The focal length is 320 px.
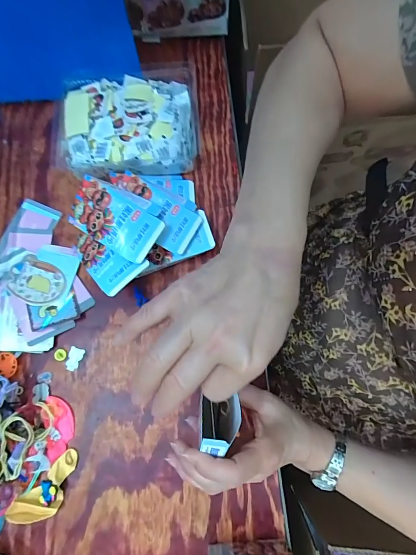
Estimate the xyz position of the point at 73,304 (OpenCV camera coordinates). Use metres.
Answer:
(-0.187, 0.037, 0.441)

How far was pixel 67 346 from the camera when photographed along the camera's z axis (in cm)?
43.6

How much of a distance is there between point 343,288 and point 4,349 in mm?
436

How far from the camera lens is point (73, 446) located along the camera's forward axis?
1.329ft

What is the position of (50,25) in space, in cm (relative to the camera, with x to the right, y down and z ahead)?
(-22.9, -36.6, 46.2)

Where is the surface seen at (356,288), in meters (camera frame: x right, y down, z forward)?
(0.159, 0.012, 0.340)

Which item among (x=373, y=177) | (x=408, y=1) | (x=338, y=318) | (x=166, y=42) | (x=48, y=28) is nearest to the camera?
(x=408, y=1)

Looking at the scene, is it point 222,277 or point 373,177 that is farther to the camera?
point 373,177

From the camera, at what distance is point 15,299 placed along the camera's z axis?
43.5 cm

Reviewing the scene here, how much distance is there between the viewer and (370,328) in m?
0.328

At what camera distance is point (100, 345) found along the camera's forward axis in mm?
434

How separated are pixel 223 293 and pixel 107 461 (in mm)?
323

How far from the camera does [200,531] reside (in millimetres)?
377

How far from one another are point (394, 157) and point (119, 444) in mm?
952

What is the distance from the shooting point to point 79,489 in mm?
392

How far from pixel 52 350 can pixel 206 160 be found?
1.189 ft

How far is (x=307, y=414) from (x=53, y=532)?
35.0cm

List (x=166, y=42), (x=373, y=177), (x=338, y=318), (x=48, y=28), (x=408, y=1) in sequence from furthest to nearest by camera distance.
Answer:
(x=166, y=42) → (x=48, y=28) → (x=373, y=177) → (x=338, y=318) → (x=408, y=1)

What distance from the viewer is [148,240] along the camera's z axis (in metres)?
0.402

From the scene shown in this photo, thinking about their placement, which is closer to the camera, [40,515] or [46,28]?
[40,515]

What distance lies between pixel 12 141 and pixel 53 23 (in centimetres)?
18.6

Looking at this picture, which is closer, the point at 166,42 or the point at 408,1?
the point at 408,1

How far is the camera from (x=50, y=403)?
1.352 ft
